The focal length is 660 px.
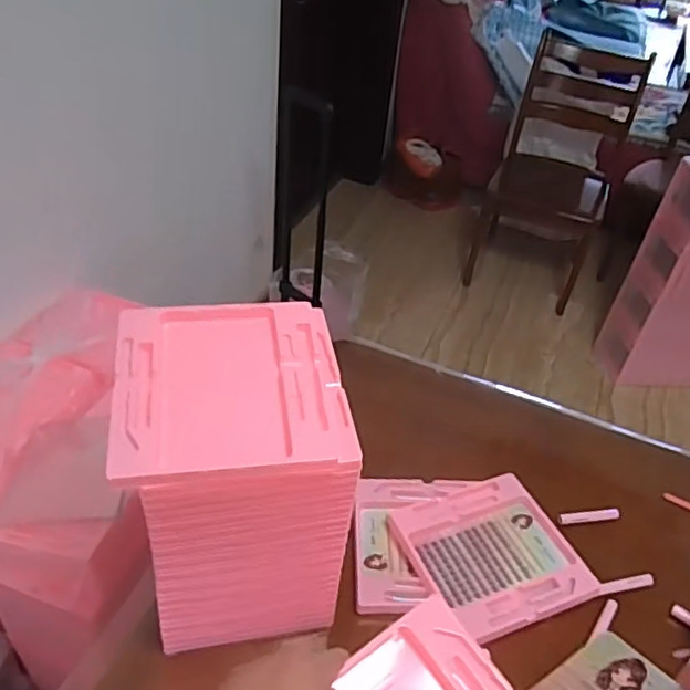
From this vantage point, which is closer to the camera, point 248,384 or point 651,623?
point 248,384

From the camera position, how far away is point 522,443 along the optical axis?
1046 millimetres

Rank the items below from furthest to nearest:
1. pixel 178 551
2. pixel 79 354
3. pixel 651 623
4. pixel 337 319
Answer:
pixel 337 319, pixel 79 354, pixel 651 623, pixel 178 551

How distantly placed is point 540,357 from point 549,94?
105.1 cm

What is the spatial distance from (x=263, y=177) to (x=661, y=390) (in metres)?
1.64

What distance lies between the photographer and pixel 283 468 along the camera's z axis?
0.57m

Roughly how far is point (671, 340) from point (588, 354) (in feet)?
1.09

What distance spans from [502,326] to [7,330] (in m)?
1.92

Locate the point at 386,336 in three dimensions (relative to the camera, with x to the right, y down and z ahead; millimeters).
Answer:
(155, -31, 2478)

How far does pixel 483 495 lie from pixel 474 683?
39.5cm

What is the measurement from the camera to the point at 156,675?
2.413 feet

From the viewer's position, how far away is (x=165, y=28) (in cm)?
151.9

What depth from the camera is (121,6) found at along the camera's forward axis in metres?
1.38

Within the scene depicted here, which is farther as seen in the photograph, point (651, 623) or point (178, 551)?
point (651, 623)

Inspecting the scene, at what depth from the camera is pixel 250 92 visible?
189.9 centimetres

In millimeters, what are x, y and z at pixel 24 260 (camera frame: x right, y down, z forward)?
(-618, -163, 1281)

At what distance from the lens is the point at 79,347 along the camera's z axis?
1.26 m

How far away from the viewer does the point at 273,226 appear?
2.29m

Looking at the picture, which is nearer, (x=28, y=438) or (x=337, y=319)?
(x=28, y=438)

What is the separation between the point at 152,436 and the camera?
0.57 m

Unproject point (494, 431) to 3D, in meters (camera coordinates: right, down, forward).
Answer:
(0.240, 0.139, 1.061)

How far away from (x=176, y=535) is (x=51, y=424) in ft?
2.06

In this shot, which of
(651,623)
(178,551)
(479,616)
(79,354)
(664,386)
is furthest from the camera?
(664,386)
